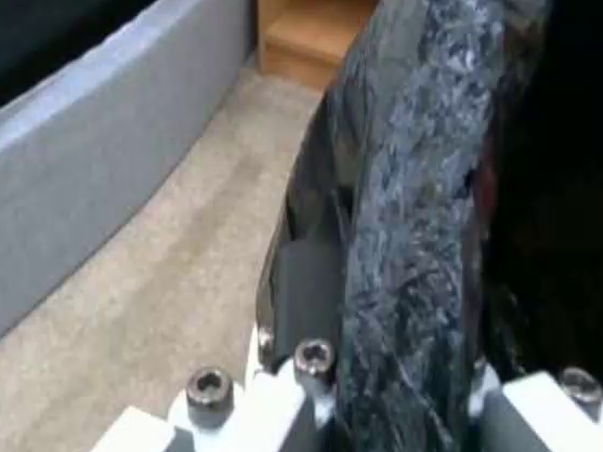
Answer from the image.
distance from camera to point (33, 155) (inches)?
22.6

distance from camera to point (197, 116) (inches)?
32.9

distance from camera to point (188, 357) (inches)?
23.7

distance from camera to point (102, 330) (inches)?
24.5

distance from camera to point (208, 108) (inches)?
34.1

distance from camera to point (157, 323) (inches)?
24.7

